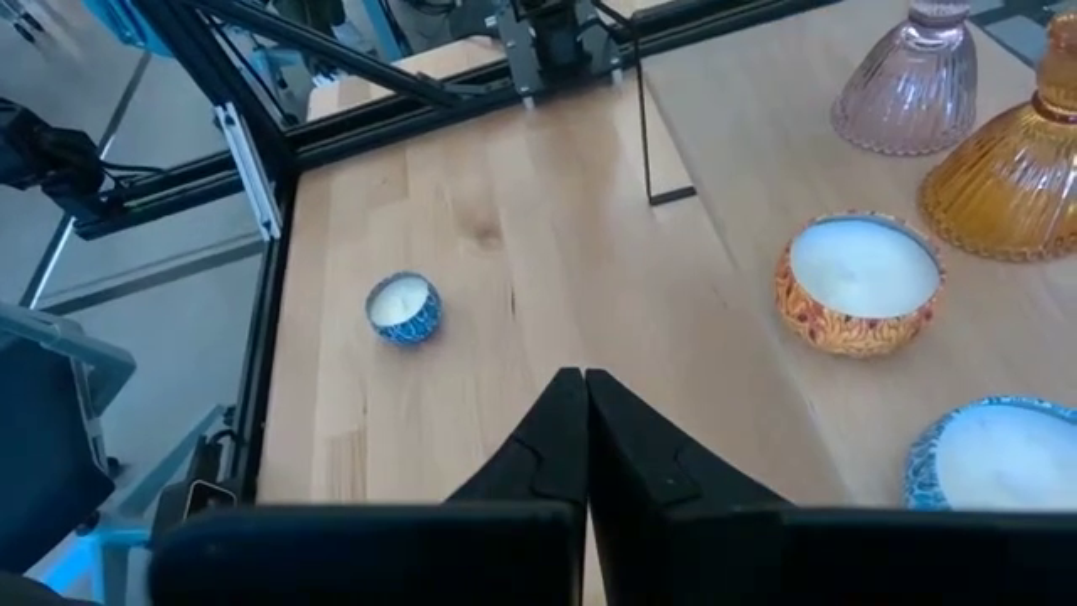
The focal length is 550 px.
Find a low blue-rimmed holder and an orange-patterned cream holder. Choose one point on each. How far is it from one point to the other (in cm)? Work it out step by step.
Low blue-rimmed holder: at (401, 300), depth ≈ 46.8 cm
Orange-patterned cream holder: at (862, 271), depth ≈ 22.6 cm
Difference in the image plane ≈ 25.1 cm
Depth difference = 46.8 - 22.6 = 24.2 cm
Total distance = √(difference in the image plane² + depth difference²) = √(25.1² + 24.2²) = 34.9 cm
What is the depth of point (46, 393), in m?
0.961
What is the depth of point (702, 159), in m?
0.325
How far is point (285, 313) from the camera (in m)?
0.540
